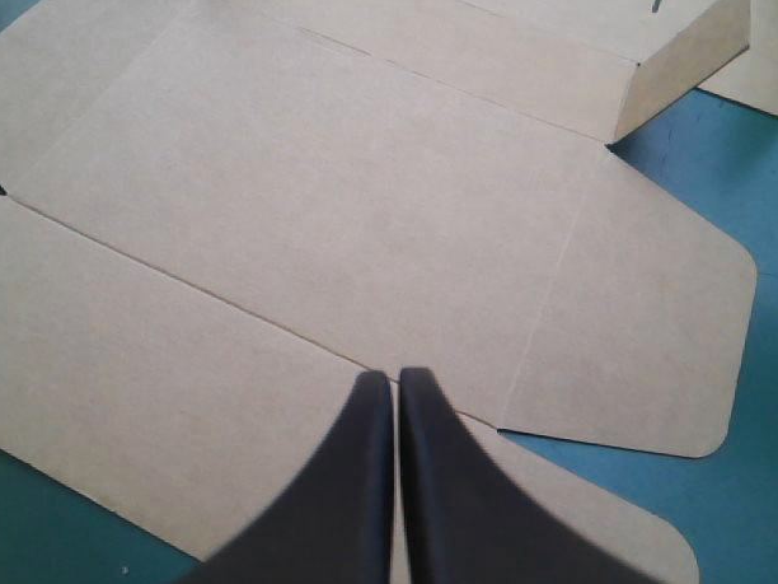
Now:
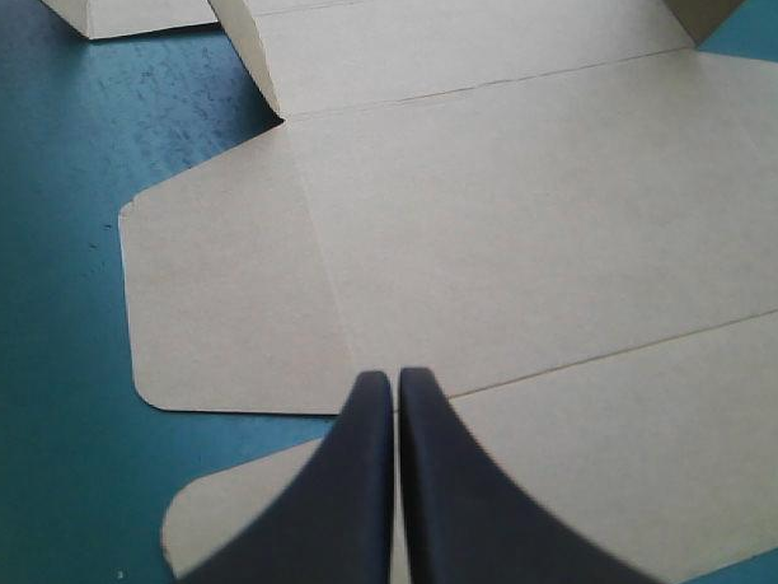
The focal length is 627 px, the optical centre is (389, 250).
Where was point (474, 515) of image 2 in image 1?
on the gripper
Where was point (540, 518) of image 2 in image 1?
on the gripper
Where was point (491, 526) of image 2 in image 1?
on the gripper
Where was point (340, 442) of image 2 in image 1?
on the gripper
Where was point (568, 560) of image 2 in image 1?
on the gripper
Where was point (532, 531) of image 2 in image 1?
on the gripper
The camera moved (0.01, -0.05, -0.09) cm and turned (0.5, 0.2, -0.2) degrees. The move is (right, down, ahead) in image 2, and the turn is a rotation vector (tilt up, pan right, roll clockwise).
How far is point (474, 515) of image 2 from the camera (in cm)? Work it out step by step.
In image 1: it moves with the camera, so can't triangulate
Depth ≈ 7.1 cm
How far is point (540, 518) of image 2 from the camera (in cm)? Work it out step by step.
In image 1: it moves with the camera, so can't triangulate
Depth ≈ 7.0 cm
